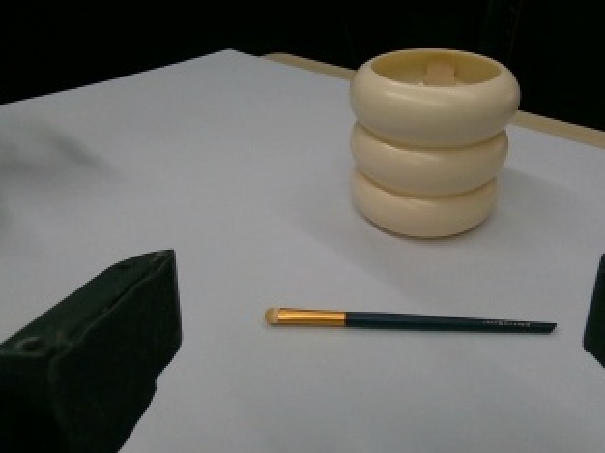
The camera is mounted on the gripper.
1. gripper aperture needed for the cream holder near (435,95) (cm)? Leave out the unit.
9.5
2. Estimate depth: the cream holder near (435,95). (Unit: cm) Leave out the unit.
22.7
